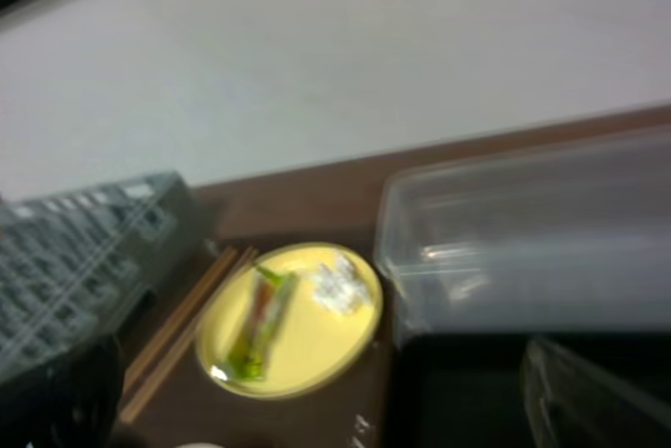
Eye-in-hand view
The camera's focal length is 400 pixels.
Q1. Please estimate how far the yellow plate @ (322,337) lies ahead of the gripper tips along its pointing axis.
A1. 22.6 centimetres

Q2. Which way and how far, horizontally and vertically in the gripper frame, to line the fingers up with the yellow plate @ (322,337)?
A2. Right 0.4 centimetres, then down 18.3 centimetres

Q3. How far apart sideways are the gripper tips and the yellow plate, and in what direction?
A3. Right 0.4 centimetres

